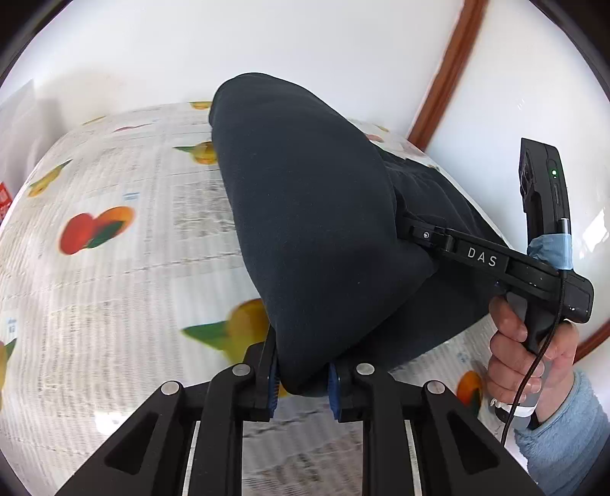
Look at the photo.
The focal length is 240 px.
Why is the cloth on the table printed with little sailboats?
It isn't; it's printed with fruit.
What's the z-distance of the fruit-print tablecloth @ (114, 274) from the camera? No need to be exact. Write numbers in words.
Five inches.
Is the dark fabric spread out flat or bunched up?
The dark fabric is bunched up and raised in the middle.
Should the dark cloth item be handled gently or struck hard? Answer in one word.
Gently
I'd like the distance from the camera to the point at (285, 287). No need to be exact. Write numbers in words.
Four inches.
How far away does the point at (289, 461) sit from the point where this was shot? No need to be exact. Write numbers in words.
Four inches.
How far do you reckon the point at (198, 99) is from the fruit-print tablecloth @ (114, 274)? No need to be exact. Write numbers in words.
Seventeen inches.
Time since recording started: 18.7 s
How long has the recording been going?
18.7 seconds
